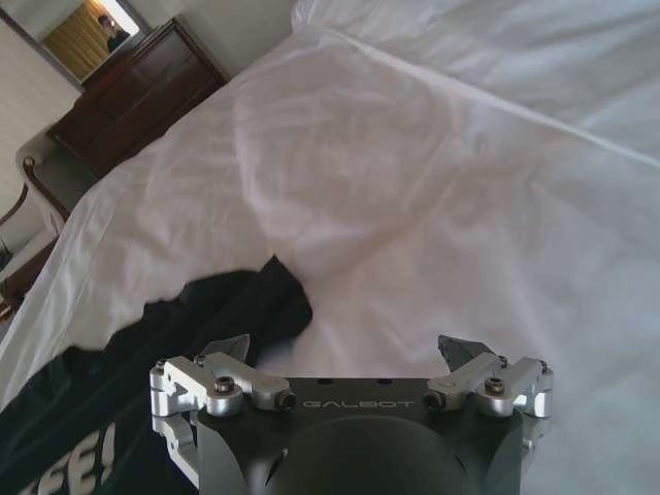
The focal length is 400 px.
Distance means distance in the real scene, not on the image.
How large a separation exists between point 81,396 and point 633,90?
634 mm

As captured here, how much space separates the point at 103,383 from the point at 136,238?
365 mm

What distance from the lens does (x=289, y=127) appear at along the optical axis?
2.251 ft

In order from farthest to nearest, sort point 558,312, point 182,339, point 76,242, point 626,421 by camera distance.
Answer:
point 76,242
point 182,339
point 558,312
point 626,421

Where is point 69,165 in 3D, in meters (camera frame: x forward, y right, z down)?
(2.885, -1.848, -0.614)

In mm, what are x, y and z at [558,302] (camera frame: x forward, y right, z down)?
(234, 136, 31)

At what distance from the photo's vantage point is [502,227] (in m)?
0.292

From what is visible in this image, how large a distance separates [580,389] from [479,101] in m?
0.305

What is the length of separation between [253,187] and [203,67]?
8.045 ft

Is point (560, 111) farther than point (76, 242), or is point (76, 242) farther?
point (76, 242)

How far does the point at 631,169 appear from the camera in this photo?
0.252m

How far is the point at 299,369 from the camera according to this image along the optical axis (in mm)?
336

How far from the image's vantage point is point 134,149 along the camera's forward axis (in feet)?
9.305

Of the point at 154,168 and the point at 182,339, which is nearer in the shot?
the point at 182,339

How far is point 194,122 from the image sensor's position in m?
1.205

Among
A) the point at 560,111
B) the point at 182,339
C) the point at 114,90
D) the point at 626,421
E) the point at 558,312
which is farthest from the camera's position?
the point at 114,90

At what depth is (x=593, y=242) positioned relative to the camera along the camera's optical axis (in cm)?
24.2

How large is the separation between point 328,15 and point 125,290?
2.565 feet

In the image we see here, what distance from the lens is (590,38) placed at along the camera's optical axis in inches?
12.80

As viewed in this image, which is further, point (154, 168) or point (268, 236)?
point (154, 168)

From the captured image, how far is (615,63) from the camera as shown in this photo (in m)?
0.296

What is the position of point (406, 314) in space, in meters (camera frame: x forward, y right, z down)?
(0.292, 0.059, 0.046)

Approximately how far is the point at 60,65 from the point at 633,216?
11.724 ft
